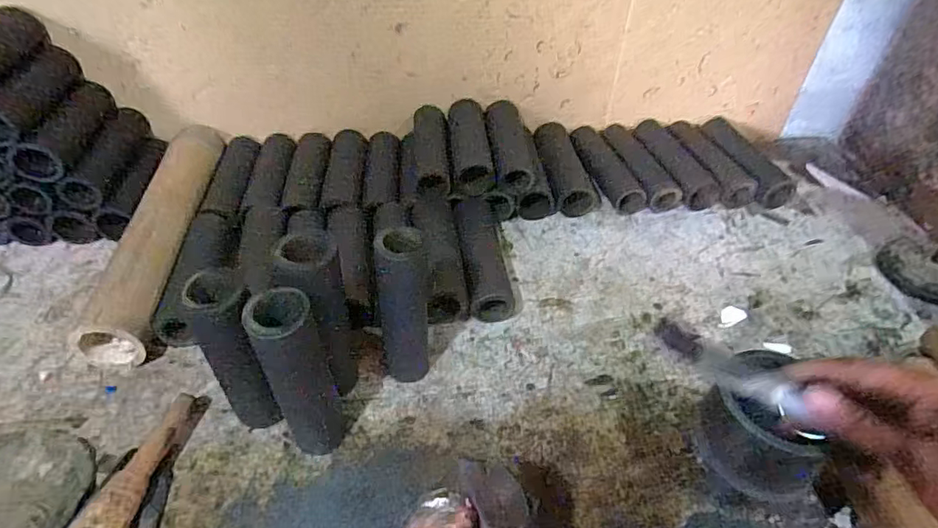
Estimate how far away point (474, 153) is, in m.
0.729
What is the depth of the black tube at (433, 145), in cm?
74.6
